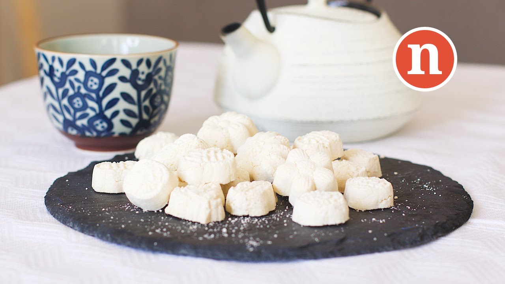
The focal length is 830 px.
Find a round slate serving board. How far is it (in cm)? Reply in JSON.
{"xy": [275, 229], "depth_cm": 41.7}
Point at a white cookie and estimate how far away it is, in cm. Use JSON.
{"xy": [301, 169], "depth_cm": 45.1}
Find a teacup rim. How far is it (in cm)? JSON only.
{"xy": [114, 55], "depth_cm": 53.9}
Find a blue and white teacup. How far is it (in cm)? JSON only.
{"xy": [106, 86], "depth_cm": 54.7}
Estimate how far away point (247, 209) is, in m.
0.430
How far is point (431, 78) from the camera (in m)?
0.602
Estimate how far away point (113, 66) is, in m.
0.543
